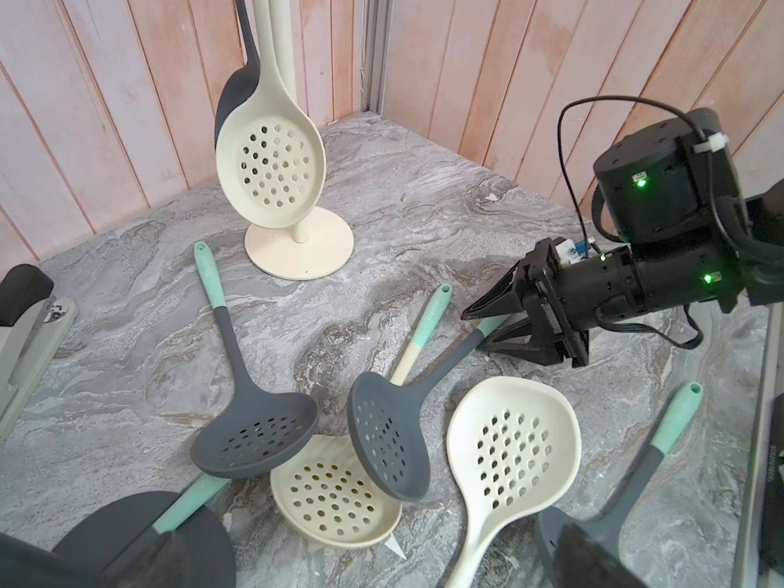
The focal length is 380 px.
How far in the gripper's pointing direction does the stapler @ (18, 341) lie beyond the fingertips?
9.0 in

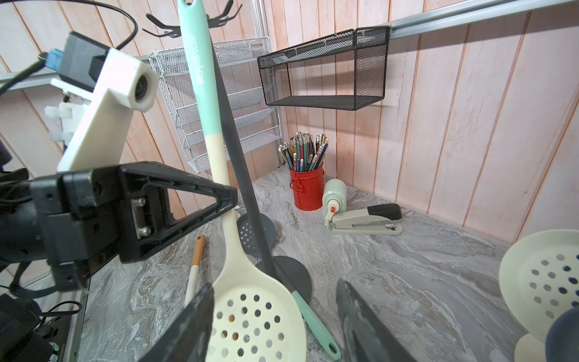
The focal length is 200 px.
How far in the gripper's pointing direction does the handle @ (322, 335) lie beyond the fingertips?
4.6 in

